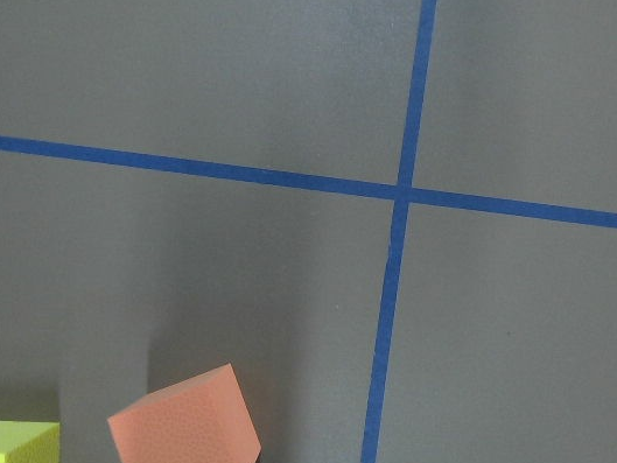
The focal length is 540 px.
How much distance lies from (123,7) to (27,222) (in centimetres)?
16.3

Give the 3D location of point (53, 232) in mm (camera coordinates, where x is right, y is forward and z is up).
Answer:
(-175, 376, -1)

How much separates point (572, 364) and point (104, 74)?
374 millimetres

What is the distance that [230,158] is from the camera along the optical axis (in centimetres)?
37.1

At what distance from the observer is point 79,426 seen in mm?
367

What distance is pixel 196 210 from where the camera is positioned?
1.215 ft

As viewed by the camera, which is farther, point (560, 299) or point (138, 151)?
point (138, 151)

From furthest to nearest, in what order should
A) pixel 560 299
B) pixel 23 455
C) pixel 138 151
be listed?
1. pixel 138 151
2. pixel 560 299
3. pixel 23 455

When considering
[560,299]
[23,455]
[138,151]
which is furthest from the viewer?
[138,151]

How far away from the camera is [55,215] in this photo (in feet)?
1.23

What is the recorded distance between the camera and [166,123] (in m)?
0.38

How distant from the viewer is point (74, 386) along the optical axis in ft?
1.21

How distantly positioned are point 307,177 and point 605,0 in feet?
0.78

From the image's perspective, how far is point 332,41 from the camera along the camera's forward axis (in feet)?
1.22

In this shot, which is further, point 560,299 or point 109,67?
point 109,67

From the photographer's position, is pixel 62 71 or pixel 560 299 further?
pixel 62 71

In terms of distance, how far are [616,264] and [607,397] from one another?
0.290 feet

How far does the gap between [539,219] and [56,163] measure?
33.2cm

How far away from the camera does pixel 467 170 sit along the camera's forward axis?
36.0 centimetres

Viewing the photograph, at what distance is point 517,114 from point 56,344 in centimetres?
34.9

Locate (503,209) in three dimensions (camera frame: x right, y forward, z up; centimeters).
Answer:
(13.1, 35.7, 1.5)

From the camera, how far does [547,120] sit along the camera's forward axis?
1.176 feet

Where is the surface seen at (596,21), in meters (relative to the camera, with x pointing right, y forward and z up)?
(0.196, 0.360, 0.143)
